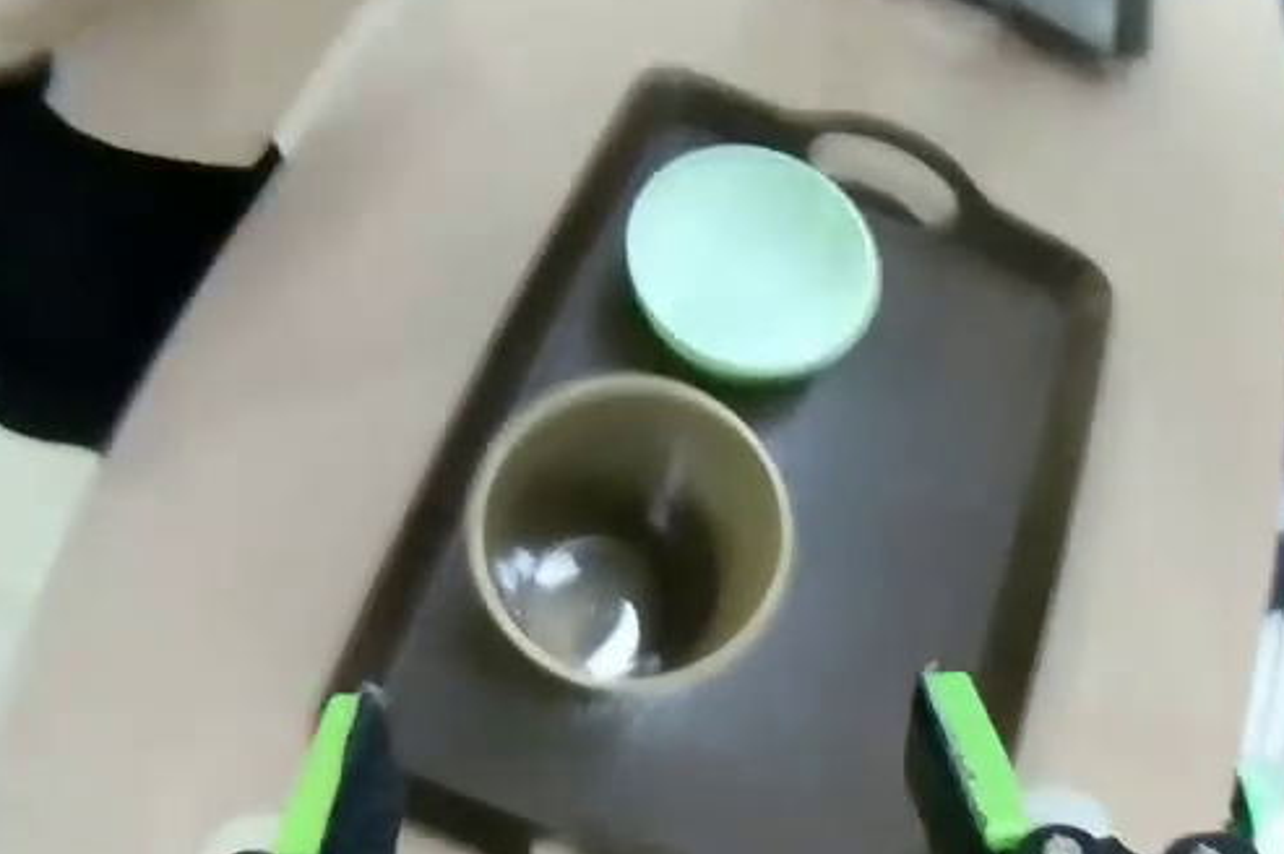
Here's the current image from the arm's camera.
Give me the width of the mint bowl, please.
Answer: 11.8 cm
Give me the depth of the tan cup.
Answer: 40.9 cm
